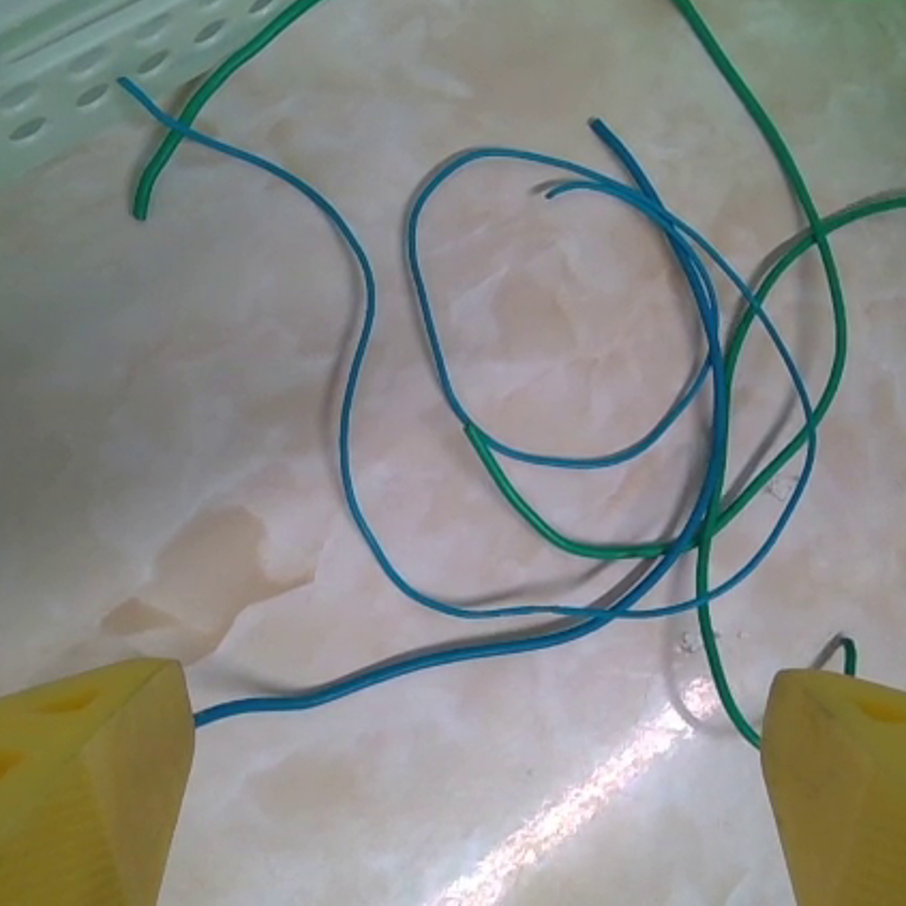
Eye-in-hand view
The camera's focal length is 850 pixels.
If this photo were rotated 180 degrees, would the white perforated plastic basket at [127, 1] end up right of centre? yes
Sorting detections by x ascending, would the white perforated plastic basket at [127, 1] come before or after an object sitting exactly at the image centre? before
